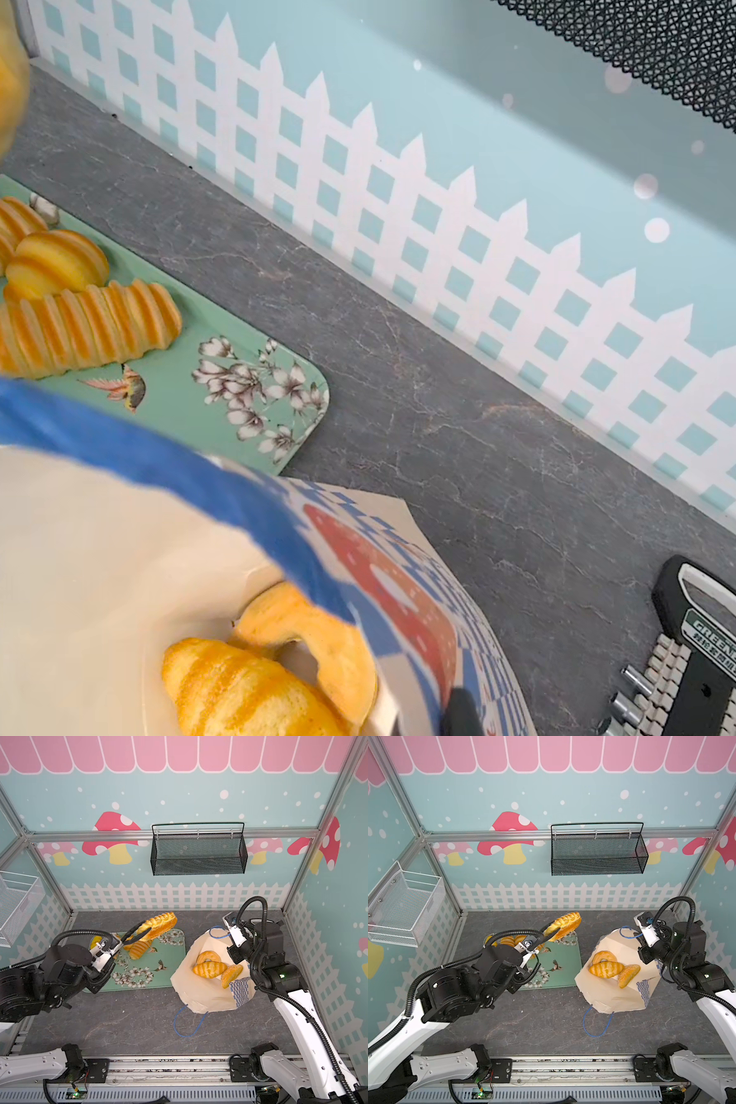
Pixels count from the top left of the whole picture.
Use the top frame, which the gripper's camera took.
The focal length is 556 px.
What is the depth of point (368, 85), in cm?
54.1
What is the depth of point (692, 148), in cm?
44.0
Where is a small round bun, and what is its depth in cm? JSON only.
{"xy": [59, 263], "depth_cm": 46.9}
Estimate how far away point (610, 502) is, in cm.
55.4
